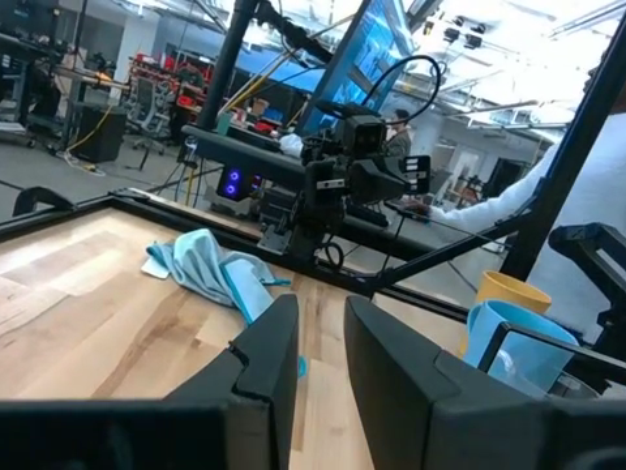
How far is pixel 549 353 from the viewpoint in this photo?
415 mm

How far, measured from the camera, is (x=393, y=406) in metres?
0.072

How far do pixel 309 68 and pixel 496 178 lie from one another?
416.9cm

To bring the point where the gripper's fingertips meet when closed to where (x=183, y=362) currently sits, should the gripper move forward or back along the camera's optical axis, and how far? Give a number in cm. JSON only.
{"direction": "forward", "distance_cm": 27.0}

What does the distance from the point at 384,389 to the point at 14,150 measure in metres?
4.046

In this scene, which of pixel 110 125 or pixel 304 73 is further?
pixel 110 125

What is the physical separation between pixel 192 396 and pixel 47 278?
18.23 inches

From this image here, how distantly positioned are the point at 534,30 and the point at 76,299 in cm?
559.6

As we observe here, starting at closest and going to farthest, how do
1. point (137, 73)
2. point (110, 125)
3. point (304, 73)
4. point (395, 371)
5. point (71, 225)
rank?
point (395, 371) < point (71, 225) < point (304, 73) < point (110, 125) < point (137, 73)

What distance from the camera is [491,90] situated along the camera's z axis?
5.073 meters

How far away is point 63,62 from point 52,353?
183.93 inches

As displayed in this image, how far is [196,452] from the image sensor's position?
1.38 inches

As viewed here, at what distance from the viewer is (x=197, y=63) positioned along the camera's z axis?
15.738ft

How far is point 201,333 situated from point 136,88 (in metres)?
5.013

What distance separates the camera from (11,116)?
149.20 inches

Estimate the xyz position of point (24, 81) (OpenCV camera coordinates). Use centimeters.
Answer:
(-268.5, -142.6, 372.8)

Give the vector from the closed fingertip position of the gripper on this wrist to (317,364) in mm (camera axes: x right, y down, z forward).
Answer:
(2, 124, 360)

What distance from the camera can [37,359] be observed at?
1.050ft

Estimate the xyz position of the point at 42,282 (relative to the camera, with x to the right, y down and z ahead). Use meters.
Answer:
(-0.285, 0.050, 0.423)

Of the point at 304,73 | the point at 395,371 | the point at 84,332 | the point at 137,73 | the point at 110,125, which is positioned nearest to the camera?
the point at 395,371

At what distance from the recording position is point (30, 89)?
3818 millimetres

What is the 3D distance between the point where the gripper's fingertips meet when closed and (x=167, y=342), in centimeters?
33.6

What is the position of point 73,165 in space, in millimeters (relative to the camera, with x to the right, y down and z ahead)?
(-2004, -585, 3393)

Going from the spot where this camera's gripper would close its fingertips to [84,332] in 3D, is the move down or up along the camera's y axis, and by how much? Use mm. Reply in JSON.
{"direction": "down", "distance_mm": 69}

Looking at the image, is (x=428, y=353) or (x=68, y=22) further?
(x=68, y=22)

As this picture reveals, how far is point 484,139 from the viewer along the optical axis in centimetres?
495.7

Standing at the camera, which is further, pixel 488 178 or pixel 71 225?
pixel 488 178
